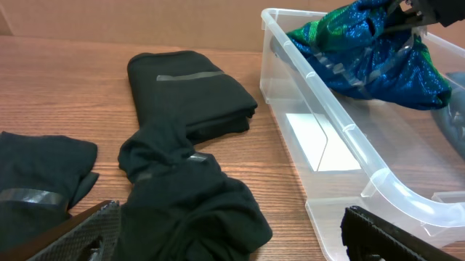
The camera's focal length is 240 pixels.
From the hand's current position, the black garment at (x=207, y=100) is to the left.
The along-axis distance from the fingertips to the black garment at (x=207, y=100) works out to 245 mm.
